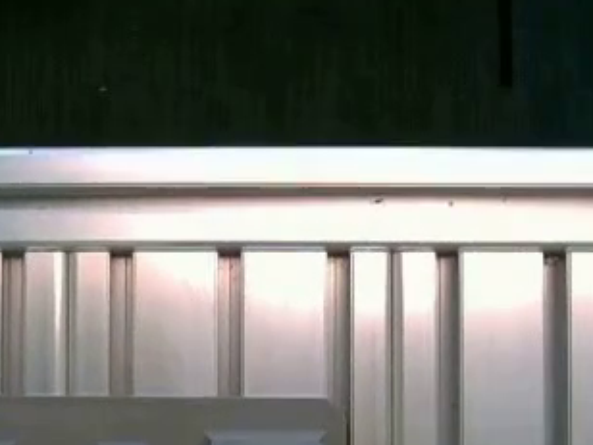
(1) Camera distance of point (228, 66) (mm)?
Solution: 1124 millimeters.
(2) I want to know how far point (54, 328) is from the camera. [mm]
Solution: The depth is 269 millimeters.
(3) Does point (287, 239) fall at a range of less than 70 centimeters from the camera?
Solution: Yes.
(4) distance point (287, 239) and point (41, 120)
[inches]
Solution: Around 35.4 inches.
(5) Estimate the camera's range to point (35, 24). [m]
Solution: Maybe 1.108 meters.
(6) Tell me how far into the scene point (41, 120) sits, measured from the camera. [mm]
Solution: Roughly 1090 millimeters from the viewpoint.
